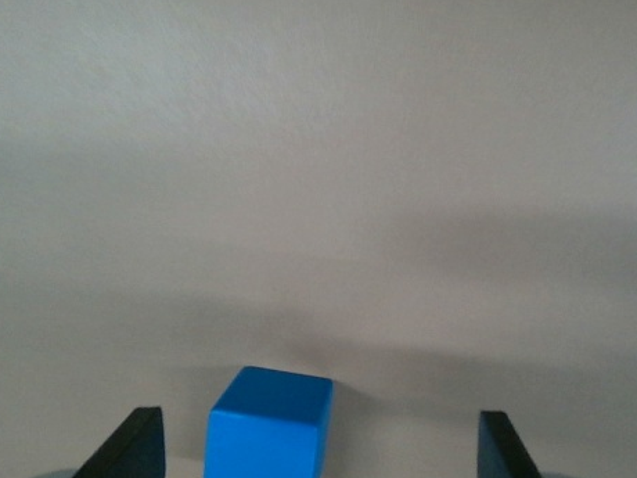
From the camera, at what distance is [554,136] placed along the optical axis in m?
0.234

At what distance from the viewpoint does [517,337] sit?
25.3 cm

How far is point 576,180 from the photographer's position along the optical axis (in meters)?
0.236

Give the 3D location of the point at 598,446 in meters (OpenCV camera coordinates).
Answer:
(0.139, 0.103, 0.256)

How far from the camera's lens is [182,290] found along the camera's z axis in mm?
275

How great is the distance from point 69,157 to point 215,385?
13.5cm

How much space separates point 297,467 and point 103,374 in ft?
0.403

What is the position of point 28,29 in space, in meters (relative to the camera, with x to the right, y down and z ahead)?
(-0.138, -0.100, 0.265)

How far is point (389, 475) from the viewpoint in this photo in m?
0.275

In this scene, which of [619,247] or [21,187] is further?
[21,187]

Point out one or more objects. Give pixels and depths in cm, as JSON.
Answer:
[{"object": "blue block", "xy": [266, 444], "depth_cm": 23.0}]

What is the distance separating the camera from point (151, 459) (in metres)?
0.147

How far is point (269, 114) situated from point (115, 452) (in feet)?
0.545

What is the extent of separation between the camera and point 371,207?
253 millimetres

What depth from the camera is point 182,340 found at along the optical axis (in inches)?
11.03

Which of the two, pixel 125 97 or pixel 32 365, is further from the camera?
pixel 32 365

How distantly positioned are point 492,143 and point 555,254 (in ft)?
0.198

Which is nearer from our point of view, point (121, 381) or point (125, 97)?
point (125, 97)
